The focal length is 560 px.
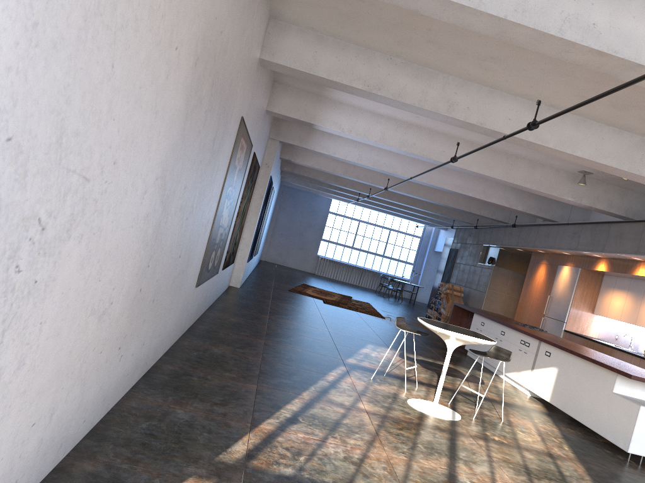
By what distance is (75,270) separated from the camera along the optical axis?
2.42 m

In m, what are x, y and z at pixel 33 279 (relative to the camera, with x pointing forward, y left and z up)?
(2.01, 1.13, -0.09)

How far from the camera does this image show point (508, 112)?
7.17m

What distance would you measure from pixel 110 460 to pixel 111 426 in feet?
1.58

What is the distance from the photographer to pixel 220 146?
5.62m

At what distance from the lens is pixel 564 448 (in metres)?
6.14

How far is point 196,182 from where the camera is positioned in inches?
189

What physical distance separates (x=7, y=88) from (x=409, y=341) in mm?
10386

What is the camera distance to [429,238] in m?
26.5

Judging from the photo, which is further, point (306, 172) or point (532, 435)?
point (306, 172)

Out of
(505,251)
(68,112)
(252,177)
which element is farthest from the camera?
(505,251)

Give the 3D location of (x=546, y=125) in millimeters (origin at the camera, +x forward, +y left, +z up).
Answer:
(7237, -2596, 1666)

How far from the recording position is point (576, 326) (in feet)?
40.2

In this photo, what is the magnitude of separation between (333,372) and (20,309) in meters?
5.08

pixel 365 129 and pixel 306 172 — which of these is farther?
pixel 306 172

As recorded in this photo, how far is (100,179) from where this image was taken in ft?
7.93

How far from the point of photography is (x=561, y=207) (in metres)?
13.4

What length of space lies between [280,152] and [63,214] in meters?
13.3

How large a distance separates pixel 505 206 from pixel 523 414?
693 centimetres

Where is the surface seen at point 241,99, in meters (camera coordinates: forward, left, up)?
(6.20, 1.16, 1.72)

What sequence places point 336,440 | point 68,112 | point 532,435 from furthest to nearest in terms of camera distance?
point 532,435, point 336,440, point 68,112

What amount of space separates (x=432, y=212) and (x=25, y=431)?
17.4m

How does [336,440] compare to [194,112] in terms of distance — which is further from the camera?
[336,440]
